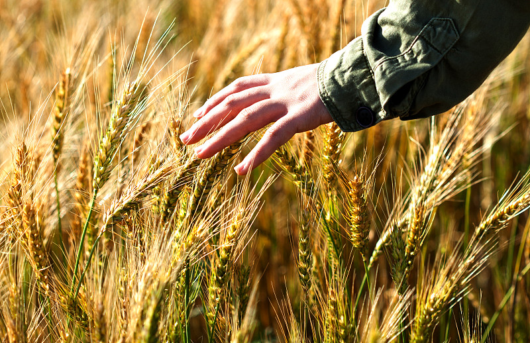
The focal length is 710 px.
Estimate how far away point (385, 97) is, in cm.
88.0
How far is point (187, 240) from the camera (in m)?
0.869
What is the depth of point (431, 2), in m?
0.875
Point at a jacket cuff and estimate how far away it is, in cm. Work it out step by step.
Position in the image: (342, 90)
Edges: (341, 49), (360, 130)
Size in pixels = √((360 − 341)² + (130 − 49)²) = 83 px
Real size ≈ 10.5 cm
Distance = focal length × real size ÷ size in pixels = 710 × 10.5 ÷ 83 = 89.8 cm
